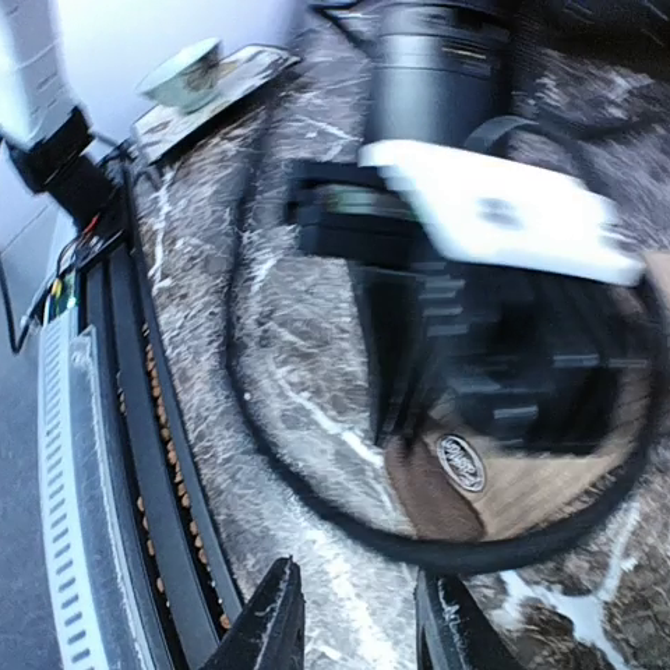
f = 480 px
how far forward must the claw go to be level with the oval badge
I need it in cm. Number only.
8.1
Relative to where the hand is now, is the oval badge left or right?
right
